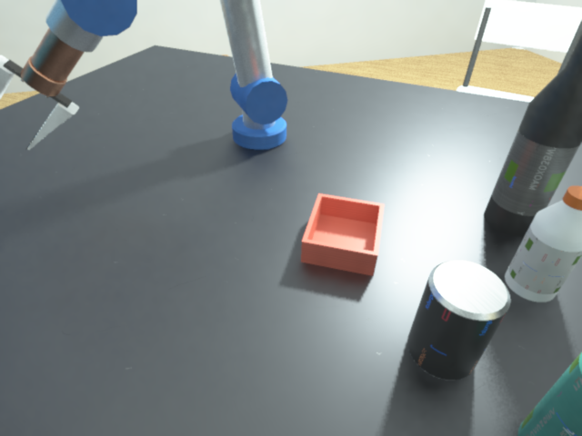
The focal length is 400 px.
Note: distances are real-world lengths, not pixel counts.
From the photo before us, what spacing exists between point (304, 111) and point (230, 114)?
0.173 m

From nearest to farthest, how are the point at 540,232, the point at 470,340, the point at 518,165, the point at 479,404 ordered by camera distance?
the point at 470,340 < the point at 479,404 < the point at 540,232 < the point at 518,165

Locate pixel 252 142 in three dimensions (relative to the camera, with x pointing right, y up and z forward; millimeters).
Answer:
(-76, 149, 777)

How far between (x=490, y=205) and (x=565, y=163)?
11.8cm

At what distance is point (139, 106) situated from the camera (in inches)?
37.14

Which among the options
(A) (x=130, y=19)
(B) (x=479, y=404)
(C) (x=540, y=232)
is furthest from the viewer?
(A) (x=130, y=19)

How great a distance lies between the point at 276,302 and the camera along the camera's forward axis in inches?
19.42

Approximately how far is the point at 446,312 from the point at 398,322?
0.120 metres

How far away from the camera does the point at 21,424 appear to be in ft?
1.229

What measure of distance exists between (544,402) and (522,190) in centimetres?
31.5

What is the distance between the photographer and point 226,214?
0.628 m

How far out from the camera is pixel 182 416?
383mm

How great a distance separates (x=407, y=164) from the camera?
29.84 inches

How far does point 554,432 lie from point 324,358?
0.692ft

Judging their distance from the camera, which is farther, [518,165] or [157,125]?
[157,125]

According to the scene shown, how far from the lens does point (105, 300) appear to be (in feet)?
1.613

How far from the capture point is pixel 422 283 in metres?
0.522

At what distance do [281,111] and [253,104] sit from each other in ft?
0.199

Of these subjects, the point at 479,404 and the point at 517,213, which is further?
the point at 517,213

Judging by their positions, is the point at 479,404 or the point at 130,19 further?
the point at 130,19

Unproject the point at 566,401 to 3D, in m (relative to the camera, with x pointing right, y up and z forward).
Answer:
(0.210, -0.141, 0.303)

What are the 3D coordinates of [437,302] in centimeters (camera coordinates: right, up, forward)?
(13.6, -7.9, 36.7)

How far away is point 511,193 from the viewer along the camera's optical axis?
22.40 inches
